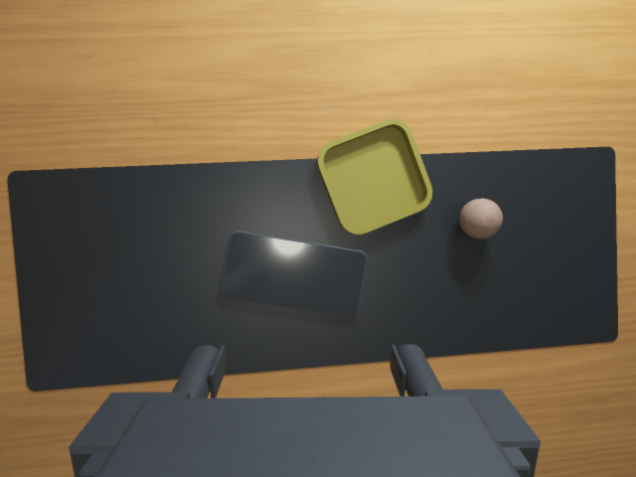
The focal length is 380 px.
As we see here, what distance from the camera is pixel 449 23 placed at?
41.5cm

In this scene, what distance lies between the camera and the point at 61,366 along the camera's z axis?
39.5 cm

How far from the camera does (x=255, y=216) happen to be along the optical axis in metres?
0.41

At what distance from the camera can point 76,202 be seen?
0.39 m

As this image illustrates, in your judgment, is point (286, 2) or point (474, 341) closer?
point (286, 2)

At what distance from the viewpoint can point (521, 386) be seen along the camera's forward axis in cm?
44.0

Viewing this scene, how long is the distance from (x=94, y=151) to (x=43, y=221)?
89 millimetres

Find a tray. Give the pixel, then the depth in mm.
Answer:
(375,176), 411 mm

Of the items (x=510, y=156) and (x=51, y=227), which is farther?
(x=510, y=156)

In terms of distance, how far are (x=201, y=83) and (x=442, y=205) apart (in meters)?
0.29

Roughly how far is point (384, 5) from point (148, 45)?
253 mm

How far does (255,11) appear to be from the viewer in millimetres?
397

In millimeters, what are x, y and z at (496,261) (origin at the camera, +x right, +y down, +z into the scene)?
(203, 27, 430)

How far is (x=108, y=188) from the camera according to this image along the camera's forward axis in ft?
1.28

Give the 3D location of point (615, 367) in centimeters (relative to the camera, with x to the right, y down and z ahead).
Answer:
(35.5, 15.3, 45.0)

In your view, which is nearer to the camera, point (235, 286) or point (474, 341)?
point (235, 286)

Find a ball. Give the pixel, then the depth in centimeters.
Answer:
(481, 218), 38.4 centimeters

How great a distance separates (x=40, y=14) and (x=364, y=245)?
406 mm

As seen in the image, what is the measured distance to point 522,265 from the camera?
433 millimetres
